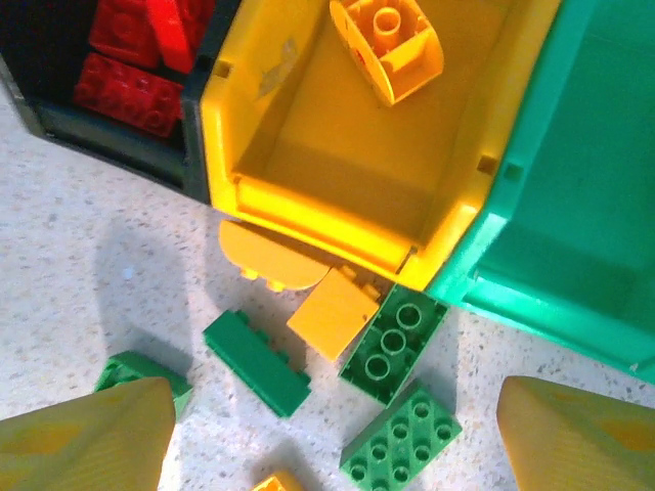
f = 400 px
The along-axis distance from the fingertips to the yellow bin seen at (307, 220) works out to 119 millimeters.
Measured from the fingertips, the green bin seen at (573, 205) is 196 millimeters away.
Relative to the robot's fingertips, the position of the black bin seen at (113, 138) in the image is higher.
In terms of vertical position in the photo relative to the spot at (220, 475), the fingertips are further up.
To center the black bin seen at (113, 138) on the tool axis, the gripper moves 117 millimeters to the left and 32 millimeters up.
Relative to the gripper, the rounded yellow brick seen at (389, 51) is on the right.
